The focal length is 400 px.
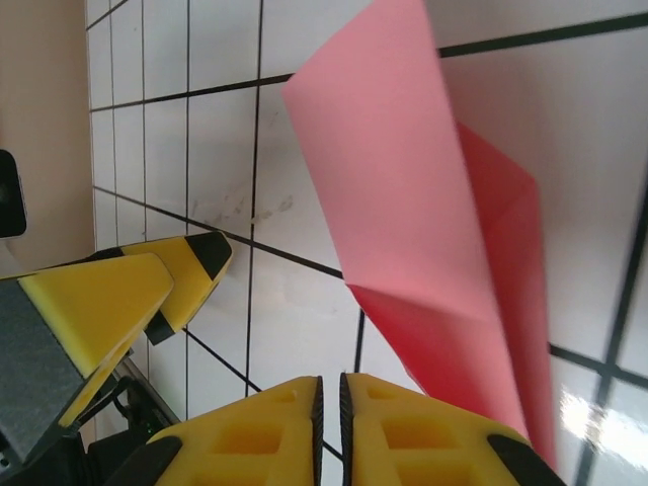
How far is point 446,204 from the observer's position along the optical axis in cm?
12.2

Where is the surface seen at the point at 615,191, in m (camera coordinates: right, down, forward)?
(0.086, -0.016, 0.117)

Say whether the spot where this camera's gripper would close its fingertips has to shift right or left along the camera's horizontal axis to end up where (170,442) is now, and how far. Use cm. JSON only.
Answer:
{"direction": "left", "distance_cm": 2.6}

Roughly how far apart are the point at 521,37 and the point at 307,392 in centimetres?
13.1

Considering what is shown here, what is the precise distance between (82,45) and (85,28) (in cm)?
2.7

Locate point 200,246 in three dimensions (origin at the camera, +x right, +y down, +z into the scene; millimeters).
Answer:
(-68, 0, 221)

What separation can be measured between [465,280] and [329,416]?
13.3cm

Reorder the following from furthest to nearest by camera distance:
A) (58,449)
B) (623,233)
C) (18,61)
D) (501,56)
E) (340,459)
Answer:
(18,61)
(58,449)
(340,459)
(501,56)
(623,233)

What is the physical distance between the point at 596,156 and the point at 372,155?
7.0 cm

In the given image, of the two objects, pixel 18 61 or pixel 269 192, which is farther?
pixel 18 61

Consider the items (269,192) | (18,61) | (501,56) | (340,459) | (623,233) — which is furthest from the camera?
(18,61)

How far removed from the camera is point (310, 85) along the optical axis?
0.161m

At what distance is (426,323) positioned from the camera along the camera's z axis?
0.146m

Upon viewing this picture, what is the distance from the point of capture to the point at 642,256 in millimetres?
113

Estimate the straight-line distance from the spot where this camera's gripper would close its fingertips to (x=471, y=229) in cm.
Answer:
6.2

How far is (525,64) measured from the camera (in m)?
0.131

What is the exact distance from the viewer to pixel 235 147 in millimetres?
268

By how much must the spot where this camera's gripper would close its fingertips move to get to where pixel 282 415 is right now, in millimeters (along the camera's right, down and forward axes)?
(-9, -5, -23)

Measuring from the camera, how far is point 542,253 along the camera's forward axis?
133 millimetres

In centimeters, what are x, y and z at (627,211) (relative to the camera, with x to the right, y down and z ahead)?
(8.8, -1.0, 11.5)

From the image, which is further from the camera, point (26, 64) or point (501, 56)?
point (26, 64)

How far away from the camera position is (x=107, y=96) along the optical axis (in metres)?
0.468

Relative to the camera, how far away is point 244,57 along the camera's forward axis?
0.826 ft

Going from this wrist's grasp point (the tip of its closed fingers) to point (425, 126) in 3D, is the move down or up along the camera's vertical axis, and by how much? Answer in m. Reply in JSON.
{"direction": "up", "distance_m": 0.070}

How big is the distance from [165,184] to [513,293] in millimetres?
314

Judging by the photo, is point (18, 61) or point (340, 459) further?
point (18, 61)

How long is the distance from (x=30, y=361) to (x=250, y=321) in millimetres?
160
